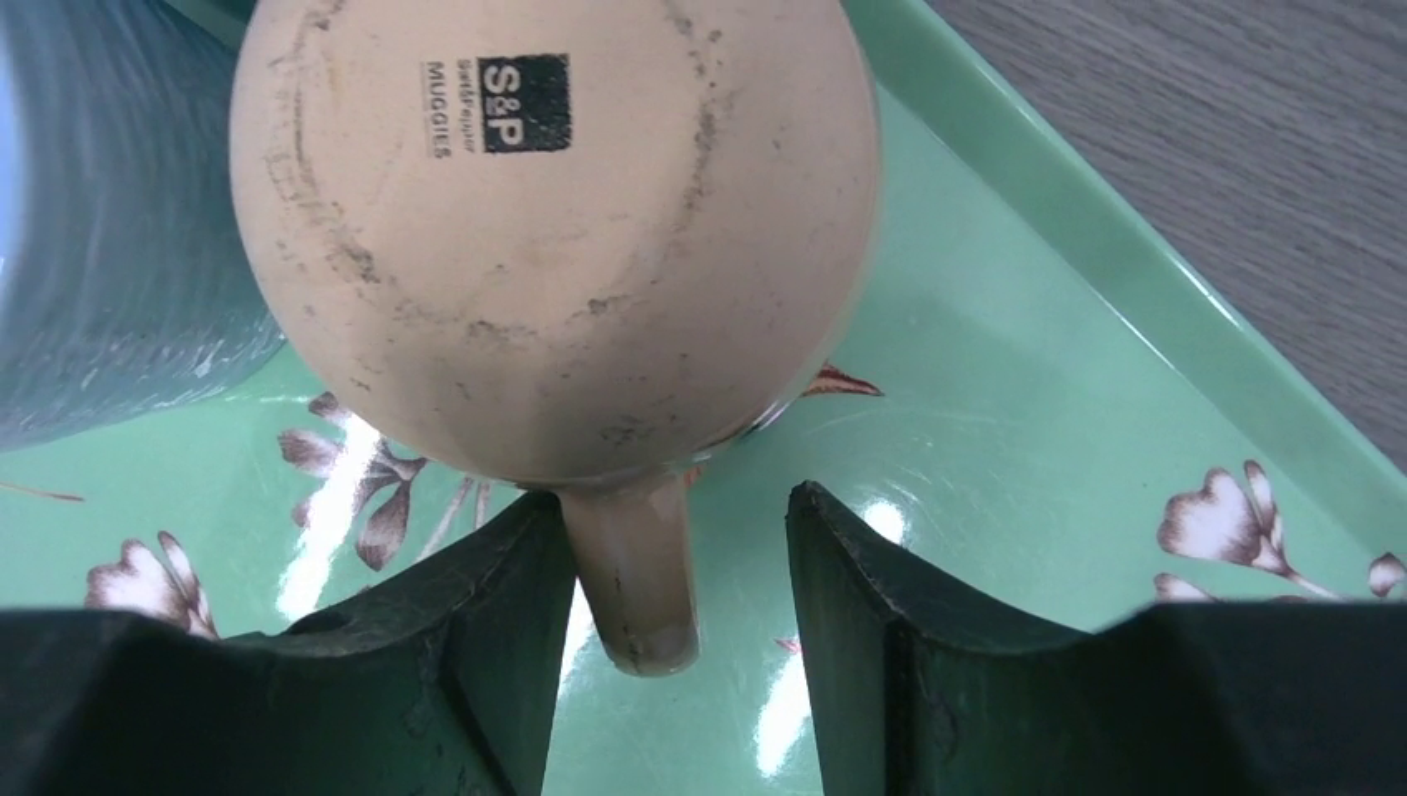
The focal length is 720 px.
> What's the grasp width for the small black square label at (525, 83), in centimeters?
About 1.0 centimeters.
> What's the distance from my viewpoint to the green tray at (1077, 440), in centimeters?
About 17.3 centimeters from the camera.
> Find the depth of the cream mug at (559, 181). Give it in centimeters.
Looks like 8.3 centimeters.
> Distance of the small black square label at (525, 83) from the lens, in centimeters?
Looks like 8.1 centimeters.
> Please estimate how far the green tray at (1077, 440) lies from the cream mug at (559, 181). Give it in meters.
Close to 0.145 meters.
